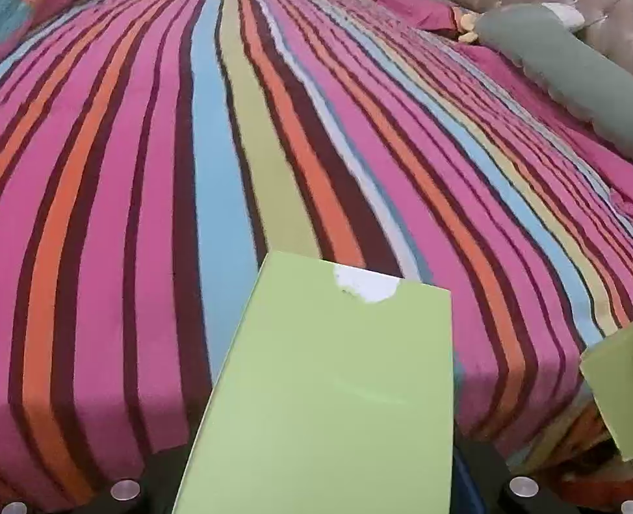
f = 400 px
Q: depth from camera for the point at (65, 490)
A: Around 16.4 cm
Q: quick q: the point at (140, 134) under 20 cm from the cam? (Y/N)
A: N
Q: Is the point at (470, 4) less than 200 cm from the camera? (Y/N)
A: Y
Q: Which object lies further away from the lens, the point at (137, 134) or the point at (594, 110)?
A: The point at (594, 110)
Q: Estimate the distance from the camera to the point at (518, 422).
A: Around 24.9 cm
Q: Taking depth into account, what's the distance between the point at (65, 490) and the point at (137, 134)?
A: Around 25.2 cm
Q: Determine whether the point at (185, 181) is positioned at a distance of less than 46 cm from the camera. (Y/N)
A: Y
